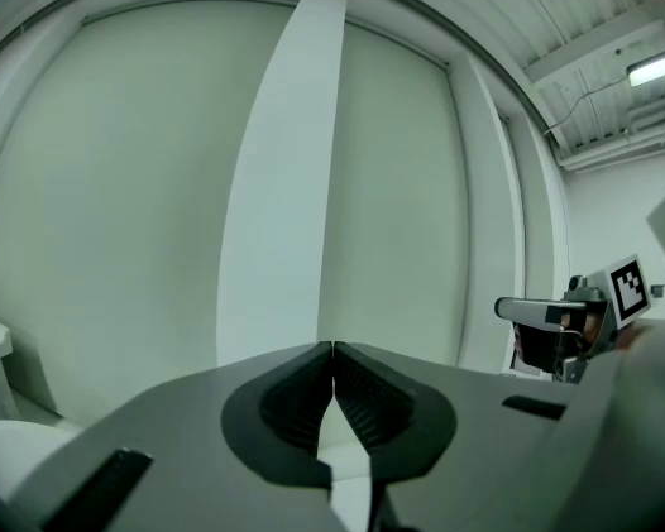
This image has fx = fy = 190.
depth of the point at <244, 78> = 0.464 meters
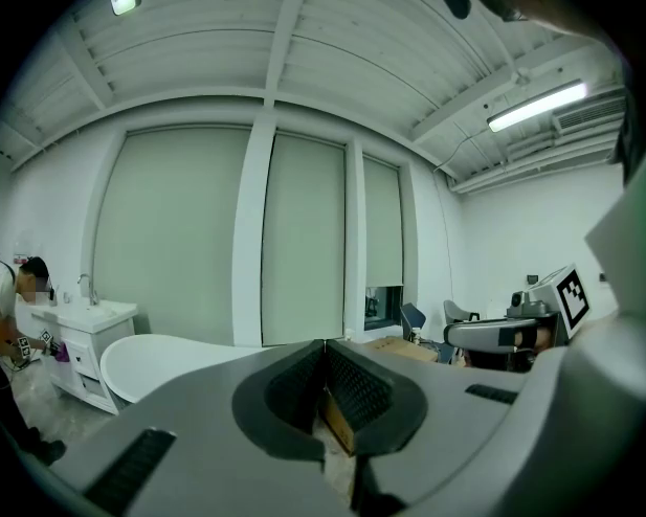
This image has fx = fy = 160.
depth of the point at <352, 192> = 1.491 meters
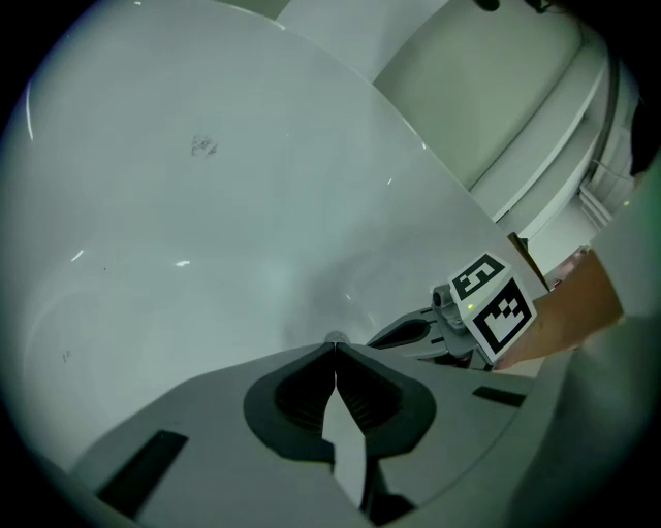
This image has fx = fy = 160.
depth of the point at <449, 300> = 0.143 meters
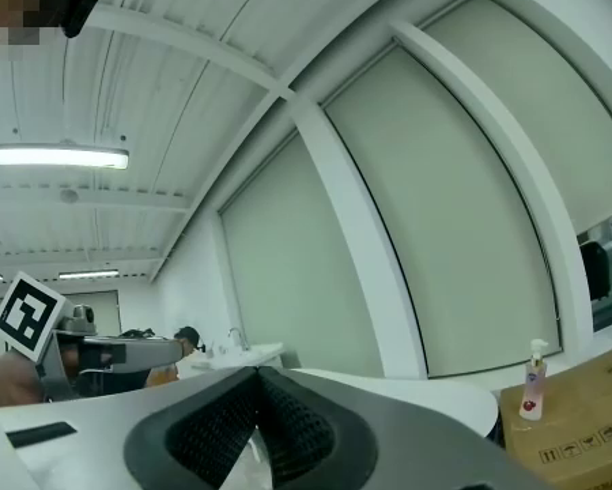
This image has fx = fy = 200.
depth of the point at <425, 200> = 1.195 meters
